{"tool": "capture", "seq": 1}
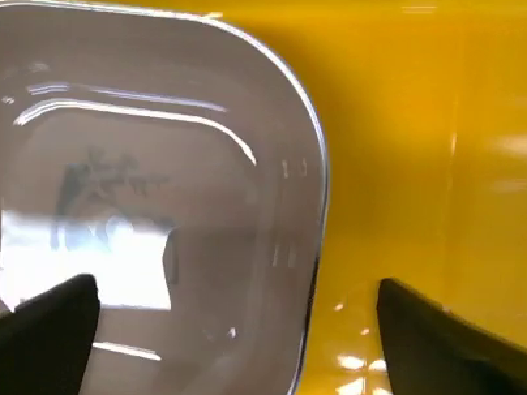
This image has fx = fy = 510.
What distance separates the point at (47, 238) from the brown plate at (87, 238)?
1.6 cm
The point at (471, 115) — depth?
17.6 cm
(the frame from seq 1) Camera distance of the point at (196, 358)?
19.6 cm
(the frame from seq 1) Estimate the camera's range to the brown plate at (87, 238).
19.4 cm
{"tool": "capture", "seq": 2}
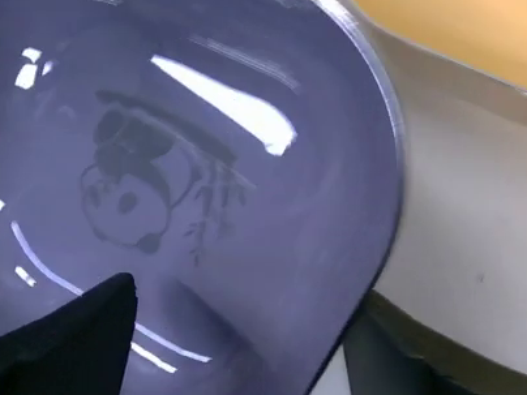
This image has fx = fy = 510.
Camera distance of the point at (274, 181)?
15.9 cm
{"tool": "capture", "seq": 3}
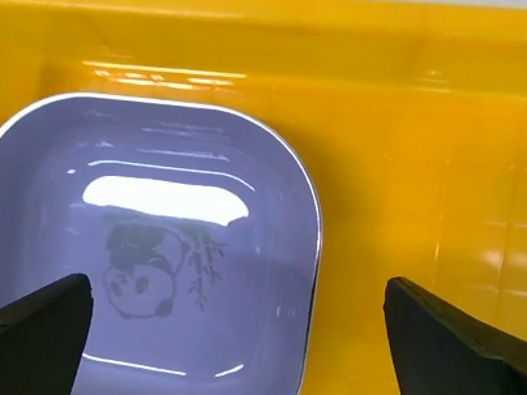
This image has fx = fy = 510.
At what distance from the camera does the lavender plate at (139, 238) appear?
23.1 cm
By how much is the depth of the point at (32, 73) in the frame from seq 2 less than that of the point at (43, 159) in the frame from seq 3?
5.1 cm
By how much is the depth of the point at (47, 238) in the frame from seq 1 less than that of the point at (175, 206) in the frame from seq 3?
3.3 cm
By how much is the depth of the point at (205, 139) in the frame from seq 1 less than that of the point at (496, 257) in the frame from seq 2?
3.1 cm
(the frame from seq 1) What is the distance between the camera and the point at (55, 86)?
18.7 cm
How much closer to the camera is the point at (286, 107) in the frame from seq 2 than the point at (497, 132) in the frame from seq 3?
7.3 cm
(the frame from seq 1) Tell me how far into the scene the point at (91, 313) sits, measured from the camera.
14.1 cm
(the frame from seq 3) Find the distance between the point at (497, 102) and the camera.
22.5 cm
